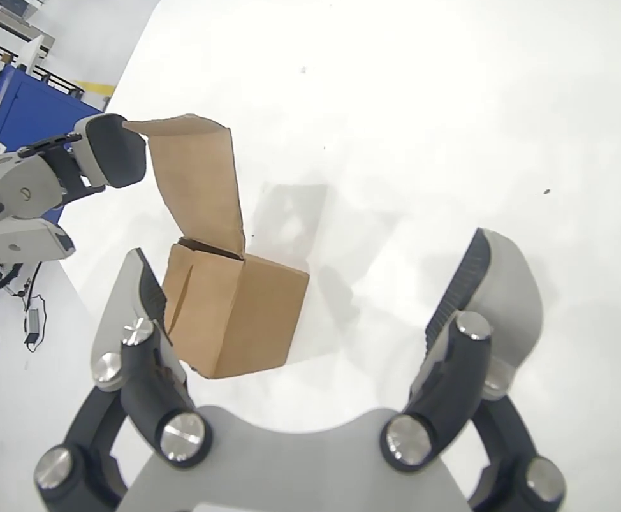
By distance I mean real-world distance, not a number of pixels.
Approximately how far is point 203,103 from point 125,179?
22.3 cm

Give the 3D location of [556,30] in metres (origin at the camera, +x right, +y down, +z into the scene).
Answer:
(0.170, -0.154, 0.196)

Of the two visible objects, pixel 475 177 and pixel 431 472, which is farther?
pixel 475 177

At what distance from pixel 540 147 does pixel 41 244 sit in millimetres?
288

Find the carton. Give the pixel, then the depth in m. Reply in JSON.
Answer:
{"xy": [238, 317], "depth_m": 0.204}

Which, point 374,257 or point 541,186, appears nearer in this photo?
point 541,186

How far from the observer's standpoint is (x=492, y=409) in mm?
80

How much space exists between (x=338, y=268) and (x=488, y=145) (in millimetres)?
135

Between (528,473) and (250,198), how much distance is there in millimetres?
288

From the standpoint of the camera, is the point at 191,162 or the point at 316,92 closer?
the point at 191,162

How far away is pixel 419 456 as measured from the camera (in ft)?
0.186

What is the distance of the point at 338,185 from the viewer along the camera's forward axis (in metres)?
0.262

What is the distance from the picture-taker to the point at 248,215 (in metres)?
0.310

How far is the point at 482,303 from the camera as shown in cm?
8.1

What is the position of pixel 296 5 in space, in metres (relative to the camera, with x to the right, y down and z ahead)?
(-0.013, -0.301, 0.339)

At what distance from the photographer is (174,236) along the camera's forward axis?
369mm

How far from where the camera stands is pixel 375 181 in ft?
0.805

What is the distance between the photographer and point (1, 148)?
3.014 ft
